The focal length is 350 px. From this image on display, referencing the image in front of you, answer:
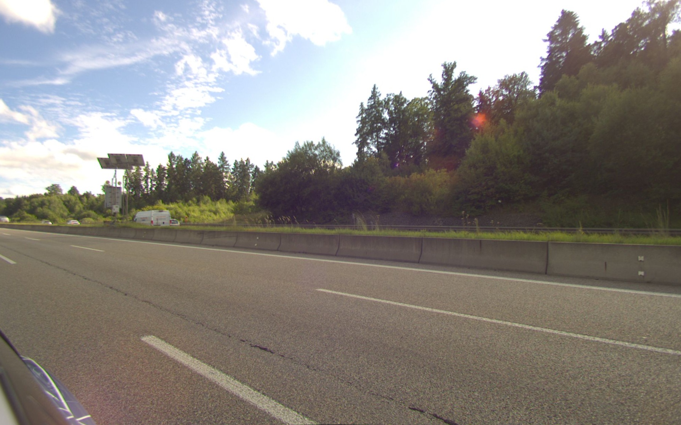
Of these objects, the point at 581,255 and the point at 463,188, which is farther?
the point at 463,188

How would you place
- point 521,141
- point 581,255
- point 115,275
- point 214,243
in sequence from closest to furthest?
point 581,255 < point 115,275 < point 214,243 < point 521,141

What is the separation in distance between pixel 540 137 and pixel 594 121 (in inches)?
186

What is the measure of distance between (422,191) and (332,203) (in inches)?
530

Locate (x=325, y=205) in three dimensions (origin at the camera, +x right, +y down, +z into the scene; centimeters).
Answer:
(-124, -75, 4629)

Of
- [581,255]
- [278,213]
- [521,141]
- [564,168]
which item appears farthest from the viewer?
[278,213]

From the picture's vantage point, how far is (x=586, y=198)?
28076mm

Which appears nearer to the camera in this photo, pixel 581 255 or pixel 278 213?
pixel 581 255

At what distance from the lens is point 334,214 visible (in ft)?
149

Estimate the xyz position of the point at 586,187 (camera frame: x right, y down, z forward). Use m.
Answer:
(21.08, -1.95, 29.63)

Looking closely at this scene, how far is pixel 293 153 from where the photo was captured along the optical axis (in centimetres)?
4528

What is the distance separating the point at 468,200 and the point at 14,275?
32272 millimetres

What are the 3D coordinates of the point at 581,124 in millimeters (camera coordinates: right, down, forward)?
(22323, -7662, 32099)

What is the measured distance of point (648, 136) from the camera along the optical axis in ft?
77.9

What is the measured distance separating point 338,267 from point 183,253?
8.75 metres

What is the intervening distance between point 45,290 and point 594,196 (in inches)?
1382

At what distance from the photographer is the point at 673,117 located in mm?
23297

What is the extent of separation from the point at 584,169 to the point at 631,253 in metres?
26.8

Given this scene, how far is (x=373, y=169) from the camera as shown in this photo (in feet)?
228

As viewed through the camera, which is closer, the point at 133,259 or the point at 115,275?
the point at 115,275

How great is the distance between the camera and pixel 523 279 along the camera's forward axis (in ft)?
26.5

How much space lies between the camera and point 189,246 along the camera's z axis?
799 inches

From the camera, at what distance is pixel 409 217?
126 feet
